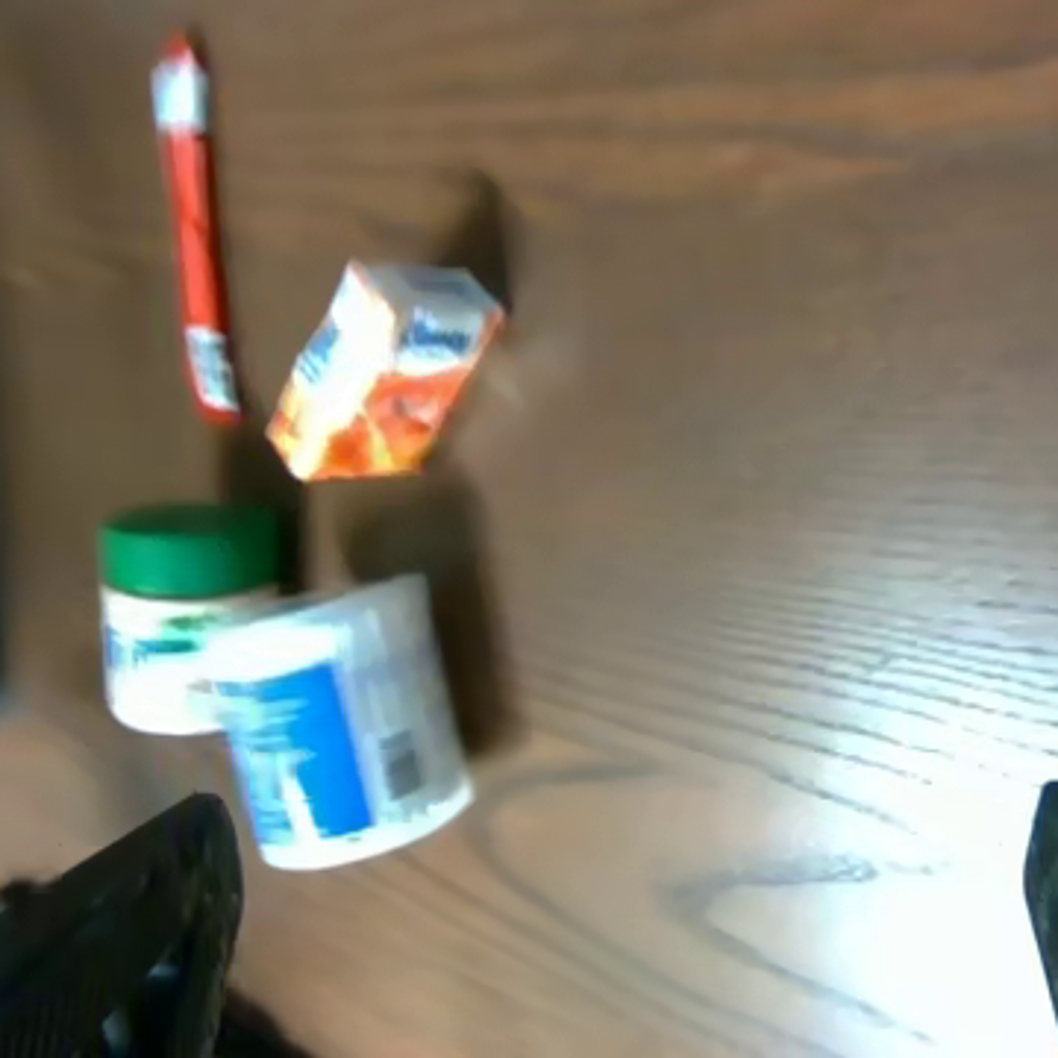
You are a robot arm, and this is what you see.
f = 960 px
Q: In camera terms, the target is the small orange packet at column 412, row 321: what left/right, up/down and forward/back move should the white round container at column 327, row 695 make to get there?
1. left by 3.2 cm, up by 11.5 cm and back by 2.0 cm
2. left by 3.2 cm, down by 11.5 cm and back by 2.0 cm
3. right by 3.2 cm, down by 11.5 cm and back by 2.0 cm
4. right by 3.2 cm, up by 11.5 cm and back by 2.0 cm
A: 4. right by 3.2 cm, up by 11.5 cm and back by 2.0 cm
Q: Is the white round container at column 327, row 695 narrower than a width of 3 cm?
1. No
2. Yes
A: 1. No
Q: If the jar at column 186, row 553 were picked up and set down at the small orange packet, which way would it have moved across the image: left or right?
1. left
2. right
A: 2. right
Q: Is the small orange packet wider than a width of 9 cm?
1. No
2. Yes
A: 1. No
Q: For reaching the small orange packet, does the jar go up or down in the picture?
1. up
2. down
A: 1. up
